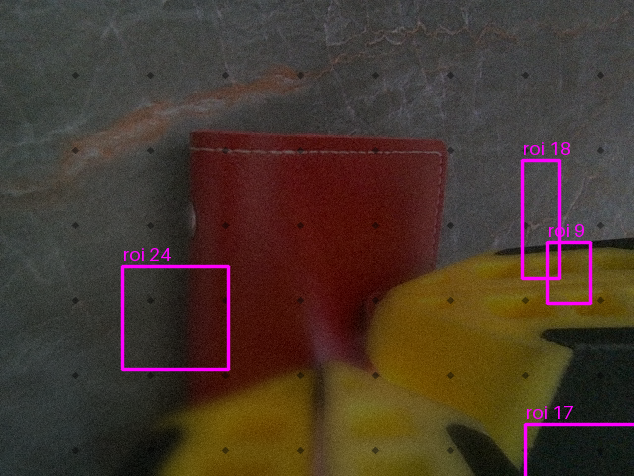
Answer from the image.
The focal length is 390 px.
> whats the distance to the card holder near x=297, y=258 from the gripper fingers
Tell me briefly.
3.3 cm in a straight line.
